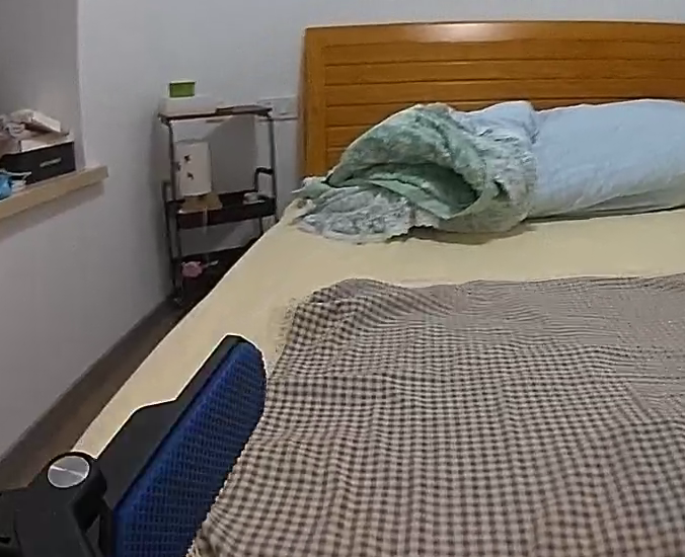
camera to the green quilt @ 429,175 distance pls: In camera coordinates, the green quilt @ 429,175 has a depth of 1.50 m.
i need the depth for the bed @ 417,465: The bed @ 417,465 appears at a camera distance of 0.63 m.
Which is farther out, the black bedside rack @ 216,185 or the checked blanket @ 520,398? In this photo, of the black bedside rack @ 216,185 and the checked blanket @ 520,398, the more distant one is the black bedside rack.
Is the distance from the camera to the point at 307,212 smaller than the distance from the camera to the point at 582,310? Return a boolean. False
